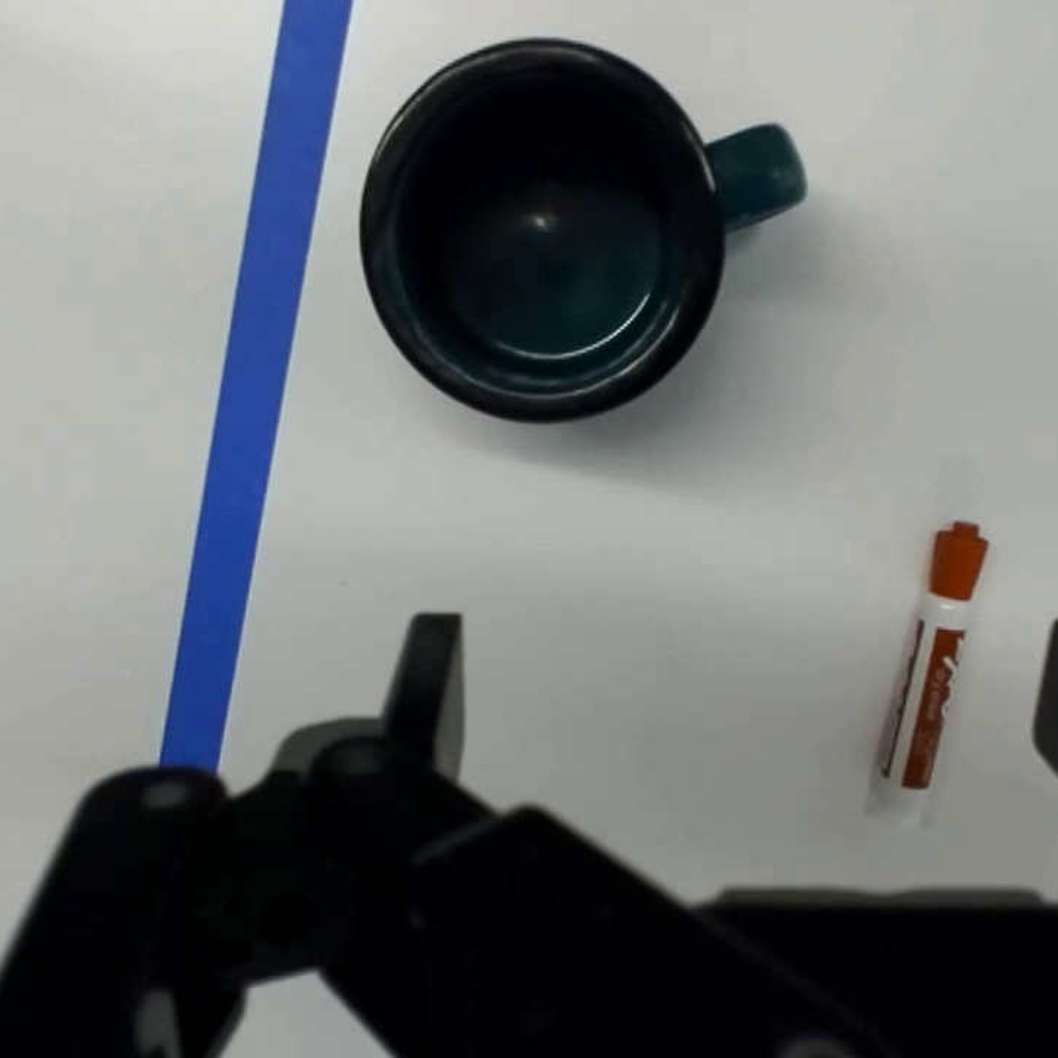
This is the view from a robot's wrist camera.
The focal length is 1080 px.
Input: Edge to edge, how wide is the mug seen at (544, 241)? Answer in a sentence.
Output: Measured across, the mug seen at (544, 241) comes to 4.1in.
